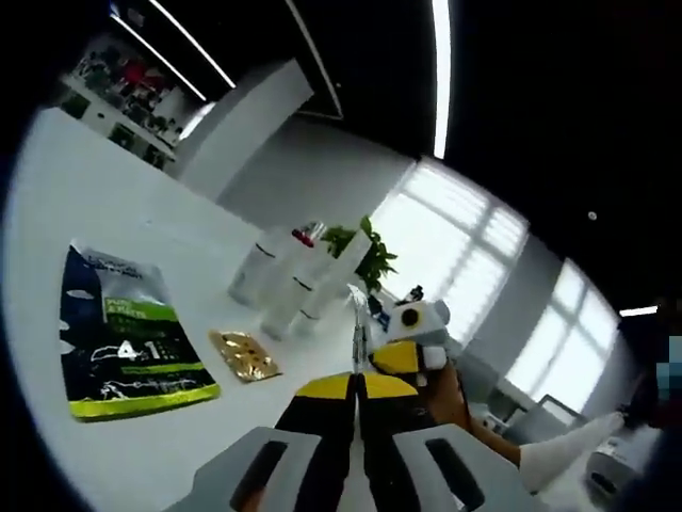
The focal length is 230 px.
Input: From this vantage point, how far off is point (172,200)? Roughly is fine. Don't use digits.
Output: four hundred ten millimetres
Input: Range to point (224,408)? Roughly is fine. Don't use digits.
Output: one hundred seventeen millimetres
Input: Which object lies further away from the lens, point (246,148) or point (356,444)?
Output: point (246,148)
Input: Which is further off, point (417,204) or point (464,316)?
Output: point (417,204)
